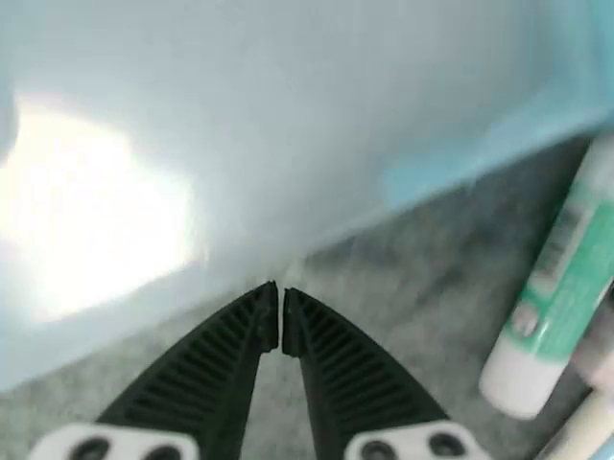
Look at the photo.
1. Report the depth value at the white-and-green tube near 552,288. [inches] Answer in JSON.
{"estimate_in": 4.9}
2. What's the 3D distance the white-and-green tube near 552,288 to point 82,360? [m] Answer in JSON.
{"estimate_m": 0.154}
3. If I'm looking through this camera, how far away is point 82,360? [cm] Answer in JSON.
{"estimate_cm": 15.1}
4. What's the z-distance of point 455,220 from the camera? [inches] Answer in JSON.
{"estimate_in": 5.2}
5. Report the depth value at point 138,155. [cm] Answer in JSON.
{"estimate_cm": 12.6}
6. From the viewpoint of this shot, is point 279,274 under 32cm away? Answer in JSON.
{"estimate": true}
